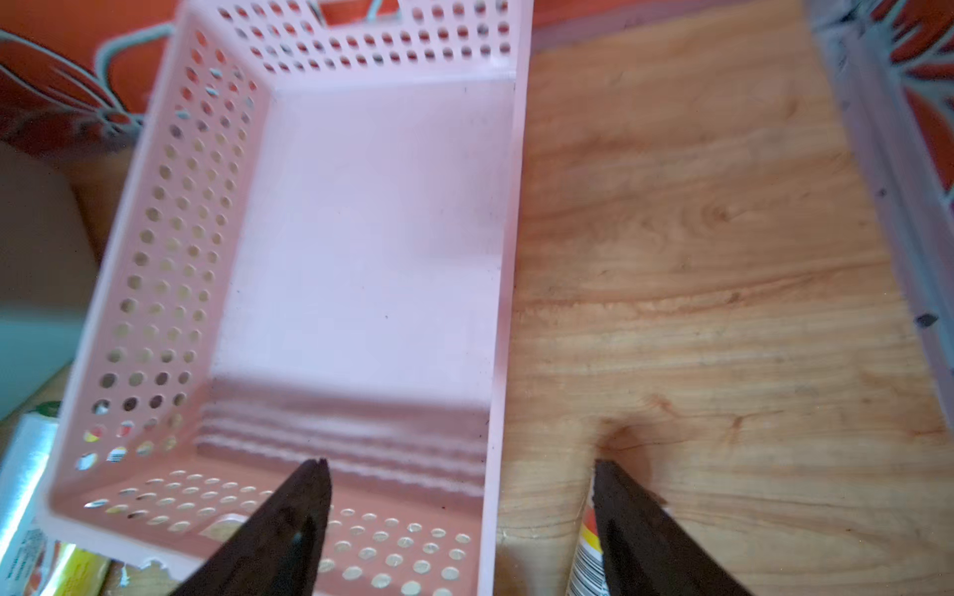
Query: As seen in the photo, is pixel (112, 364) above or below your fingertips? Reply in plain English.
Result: Pixel (112, 364) appears above the fingertips in the photo.
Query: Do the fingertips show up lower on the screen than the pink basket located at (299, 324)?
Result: Yes.
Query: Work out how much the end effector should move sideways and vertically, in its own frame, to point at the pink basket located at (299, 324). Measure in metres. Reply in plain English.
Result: It's 0.14 m left and 0.05 m down.
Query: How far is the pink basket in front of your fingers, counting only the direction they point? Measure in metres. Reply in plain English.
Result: 0.17 m more.
